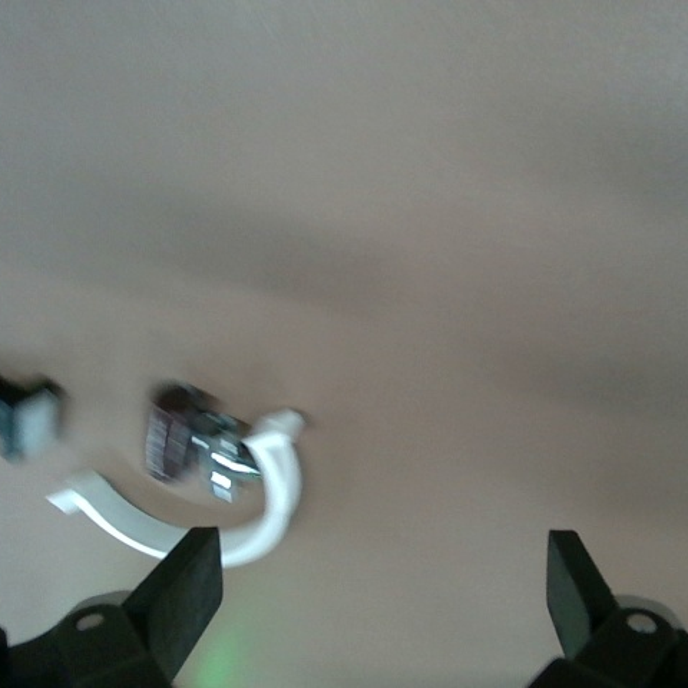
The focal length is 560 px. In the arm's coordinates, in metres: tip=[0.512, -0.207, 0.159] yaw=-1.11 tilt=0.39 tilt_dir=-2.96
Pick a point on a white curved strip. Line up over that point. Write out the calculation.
White curved strip: pixel (88, 493)
Going straight down, the gripper lands at: (432, 329)
Gap right in the picture ≈ -0.243 m
Gap up in the picture ≈ -0.130 m
Picture right, in the arm's axes = (cos(yaw), sin(yaw)) = (cos(-1.11), sin(-1.11)) = (0.445, -0.896)
Picture up, in the arm's axes = (-sin(yaw), cos(yaw)) = (0.896, 0.445)
Move = gap right × picture right + gap up × picture up = -0.243 × (0.445, -0.896) + (-0.130) × (0.896, 0.445) = (-0.225, 0.160) m
New position = tip + move = (0.512, -0.207) + (-0.225, 0.160) = (0.287, -0.047) m
Distance to move = √((-0.225)² + 0.160²) = 0.276 m
Lined up before moving (within 0.02 m)? 0.276 ≥ 0.02, so no
